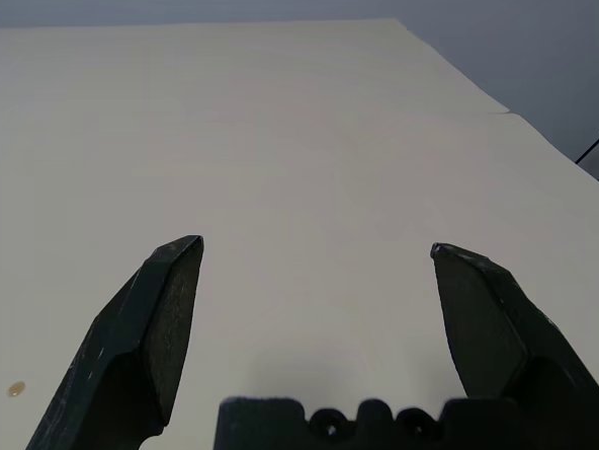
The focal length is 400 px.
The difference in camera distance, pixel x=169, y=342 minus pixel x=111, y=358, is 2.0 centimetres.
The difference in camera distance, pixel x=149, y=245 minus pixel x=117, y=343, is 19.8 centimetres.
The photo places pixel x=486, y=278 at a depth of 9.4 centimetres.
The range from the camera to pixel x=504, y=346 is 8.3 centimetres.
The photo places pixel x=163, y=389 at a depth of 8.6 centimetres.
